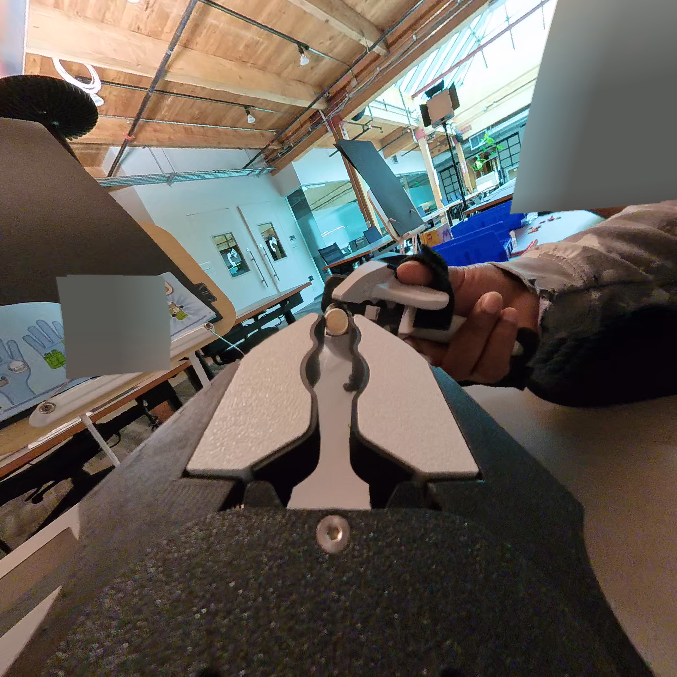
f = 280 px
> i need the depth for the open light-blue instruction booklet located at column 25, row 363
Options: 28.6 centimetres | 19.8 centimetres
28.6 centimetres
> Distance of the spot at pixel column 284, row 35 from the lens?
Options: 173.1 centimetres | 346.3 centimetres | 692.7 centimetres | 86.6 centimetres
346.3 centimetres
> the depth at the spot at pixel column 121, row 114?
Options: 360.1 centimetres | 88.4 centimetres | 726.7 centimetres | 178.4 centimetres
360.1 centimetres
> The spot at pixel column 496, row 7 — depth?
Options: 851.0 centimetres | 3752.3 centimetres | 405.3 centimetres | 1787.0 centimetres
405.3 centimetres
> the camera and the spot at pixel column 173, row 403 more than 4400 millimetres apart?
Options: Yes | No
No
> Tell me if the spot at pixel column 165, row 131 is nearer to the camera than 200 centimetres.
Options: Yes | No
No
